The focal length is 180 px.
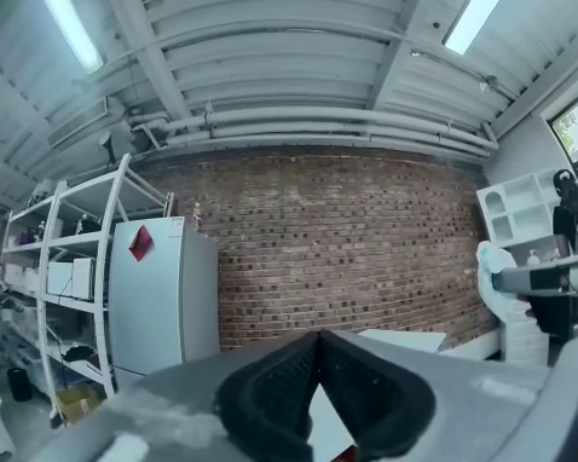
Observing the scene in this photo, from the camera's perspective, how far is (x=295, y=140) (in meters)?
1.711

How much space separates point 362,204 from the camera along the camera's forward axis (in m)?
1.527

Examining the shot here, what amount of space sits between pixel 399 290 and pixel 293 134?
1655mm

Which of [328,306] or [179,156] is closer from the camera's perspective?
[328,306]

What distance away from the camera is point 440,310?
1.205 metres

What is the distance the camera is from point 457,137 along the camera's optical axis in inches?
51.16

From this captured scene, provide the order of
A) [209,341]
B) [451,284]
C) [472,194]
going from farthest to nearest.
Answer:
[472,194], [451,284], [209,341]

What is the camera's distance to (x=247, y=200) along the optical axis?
5.181ft

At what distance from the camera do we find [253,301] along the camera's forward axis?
133.6cm

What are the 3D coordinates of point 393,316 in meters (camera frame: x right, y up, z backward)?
(0.832, -0.693, -1.235)

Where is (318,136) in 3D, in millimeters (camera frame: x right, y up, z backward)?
(257, 881, -1565)

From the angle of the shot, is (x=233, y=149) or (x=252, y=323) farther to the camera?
(x=233, y=149)

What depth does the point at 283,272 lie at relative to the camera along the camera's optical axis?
138.9cm

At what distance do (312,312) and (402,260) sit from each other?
34.48 inches

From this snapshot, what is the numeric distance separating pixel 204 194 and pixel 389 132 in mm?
1821

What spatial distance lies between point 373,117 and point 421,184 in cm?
85.6

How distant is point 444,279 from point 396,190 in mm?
974

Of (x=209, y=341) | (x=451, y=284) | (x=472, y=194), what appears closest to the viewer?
(x=209, y=341)

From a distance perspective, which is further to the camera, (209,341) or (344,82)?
(344,82)

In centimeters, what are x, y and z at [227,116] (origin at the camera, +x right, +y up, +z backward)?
(-52.0, 93.9, -136.1)

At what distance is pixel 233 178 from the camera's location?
5.422 ft

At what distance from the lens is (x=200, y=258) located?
108.1 cm

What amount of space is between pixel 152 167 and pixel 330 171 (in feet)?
6.240
